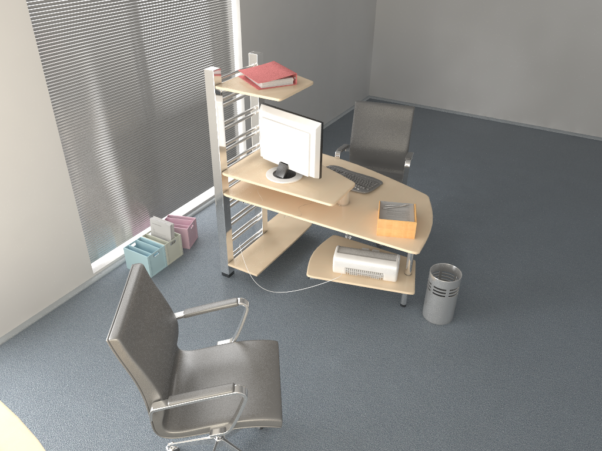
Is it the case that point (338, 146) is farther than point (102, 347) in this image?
Yes

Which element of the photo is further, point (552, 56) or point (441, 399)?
point (552, 56)

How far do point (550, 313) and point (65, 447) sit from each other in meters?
3.17

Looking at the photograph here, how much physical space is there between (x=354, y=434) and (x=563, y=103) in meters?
5.36

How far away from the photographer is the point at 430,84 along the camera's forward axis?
7147 millimetres

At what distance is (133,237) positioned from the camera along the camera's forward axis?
14.2 ft

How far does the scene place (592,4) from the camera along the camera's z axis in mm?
5821

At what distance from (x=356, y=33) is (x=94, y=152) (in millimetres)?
4229

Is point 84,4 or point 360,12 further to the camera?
point 360,12

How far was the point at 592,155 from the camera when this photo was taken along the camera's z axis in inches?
236

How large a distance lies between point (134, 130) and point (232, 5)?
59.0 inches

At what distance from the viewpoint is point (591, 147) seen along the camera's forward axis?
620 centimetres

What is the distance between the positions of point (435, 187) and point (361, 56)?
266cm

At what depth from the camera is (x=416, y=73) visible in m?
7.18

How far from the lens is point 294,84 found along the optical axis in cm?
321

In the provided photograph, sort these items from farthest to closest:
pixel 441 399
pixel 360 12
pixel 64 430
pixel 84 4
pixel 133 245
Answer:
pixel 360 12 > pixel 133 245 > pixel 84 4 > pixel 441 399 > pixel 64 430

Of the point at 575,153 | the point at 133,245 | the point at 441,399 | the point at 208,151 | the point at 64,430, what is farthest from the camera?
the point at 575,153

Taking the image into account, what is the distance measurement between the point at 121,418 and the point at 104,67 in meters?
2.28

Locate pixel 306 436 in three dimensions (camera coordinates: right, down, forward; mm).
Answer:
(30, 1130, 2788)

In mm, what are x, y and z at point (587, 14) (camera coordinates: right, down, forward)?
(3229, -2386, 5886)

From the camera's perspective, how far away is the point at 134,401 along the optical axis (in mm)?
2967

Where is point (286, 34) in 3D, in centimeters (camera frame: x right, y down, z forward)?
(-15, -194, 530)

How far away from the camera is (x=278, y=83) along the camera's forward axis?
317cm
